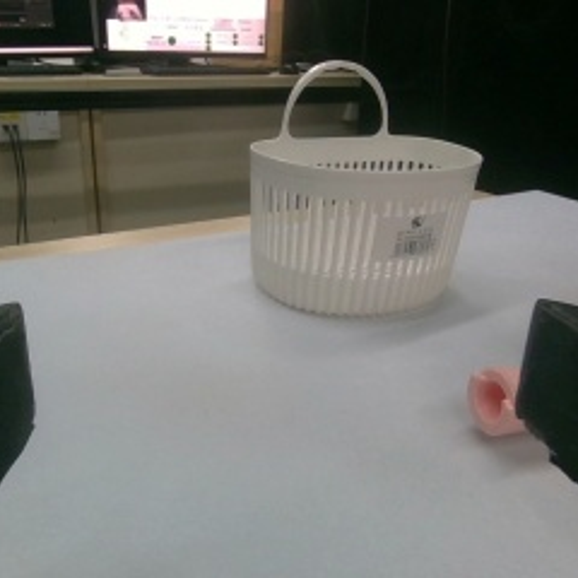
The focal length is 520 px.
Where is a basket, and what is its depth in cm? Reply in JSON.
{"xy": [357, 198], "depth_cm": 30.7}
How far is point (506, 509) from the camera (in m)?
0.21
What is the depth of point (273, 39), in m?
1.95
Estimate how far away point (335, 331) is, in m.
0.34
